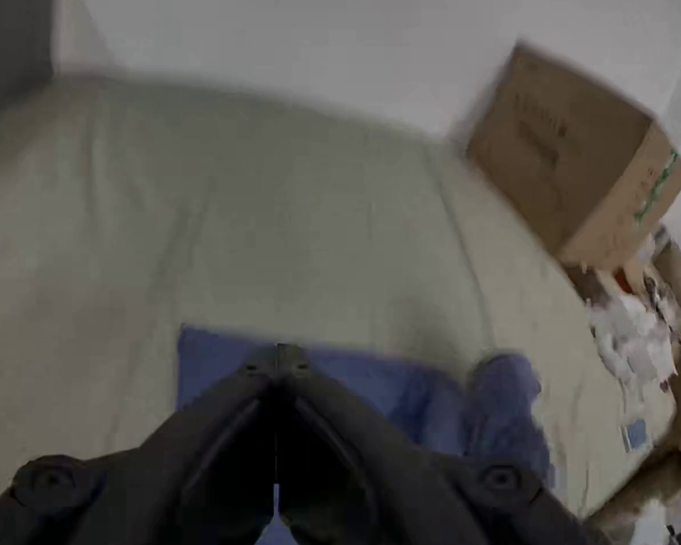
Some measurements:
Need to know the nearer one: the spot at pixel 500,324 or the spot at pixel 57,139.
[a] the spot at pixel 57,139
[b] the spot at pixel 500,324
a
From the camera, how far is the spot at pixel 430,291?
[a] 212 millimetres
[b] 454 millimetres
b
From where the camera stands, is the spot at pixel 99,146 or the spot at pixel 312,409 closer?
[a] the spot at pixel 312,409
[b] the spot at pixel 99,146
a
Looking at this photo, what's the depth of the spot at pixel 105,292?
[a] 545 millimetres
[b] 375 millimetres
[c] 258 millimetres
c
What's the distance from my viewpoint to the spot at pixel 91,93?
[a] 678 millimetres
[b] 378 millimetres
b
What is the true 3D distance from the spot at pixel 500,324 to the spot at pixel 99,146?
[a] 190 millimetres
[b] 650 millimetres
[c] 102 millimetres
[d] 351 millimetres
b
